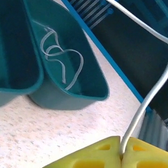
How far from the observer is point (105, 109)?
500 millimetres

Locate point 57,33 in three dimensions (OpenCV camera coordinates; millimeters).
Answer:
(-63, -120, 515)

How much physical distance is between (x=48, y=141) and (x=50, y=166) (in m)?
0.276

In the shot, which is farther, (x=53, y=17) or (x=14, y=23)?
(x=53, y=17)

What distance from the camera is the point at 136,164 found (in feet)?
0.221

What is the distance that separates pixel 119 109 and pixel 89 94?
141mm

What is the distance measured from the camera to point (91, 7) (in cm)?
71.1

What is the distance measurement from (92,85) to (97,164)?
37.7 cm

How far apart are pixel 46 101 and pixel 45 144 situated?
0.064 m

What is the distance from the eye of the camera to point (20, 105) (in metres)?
0.338

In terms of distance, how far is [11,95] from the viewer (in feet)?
0.871

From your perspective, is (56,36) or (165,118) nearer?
(56,36)

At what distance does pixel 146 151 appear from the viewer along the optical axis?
0.075 metres

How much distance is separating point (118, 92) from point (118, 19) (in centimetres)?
25.2

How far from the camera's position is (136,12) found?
25.81 inches

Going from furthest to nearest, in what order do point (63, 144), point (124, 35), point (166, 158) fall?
point (124, 35)
point (63, 144)
point (166, 158)

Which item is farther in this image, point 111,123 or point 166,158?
point 111,123

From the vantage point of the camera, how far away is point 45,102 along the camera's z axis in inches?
13.48

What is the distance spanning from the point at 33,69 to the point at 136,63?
18.57 inches

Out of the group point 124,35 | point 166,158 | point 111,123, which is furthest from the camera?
point 124,35

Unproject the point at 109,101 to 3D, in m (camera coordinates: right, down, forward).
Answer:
(0.066, 0.044, 0.536)

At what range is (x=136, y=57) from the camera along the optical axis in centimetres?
70.3

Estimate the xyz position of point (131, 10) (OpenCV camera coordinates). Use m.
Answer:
(0.153, -0.239, 0.660)
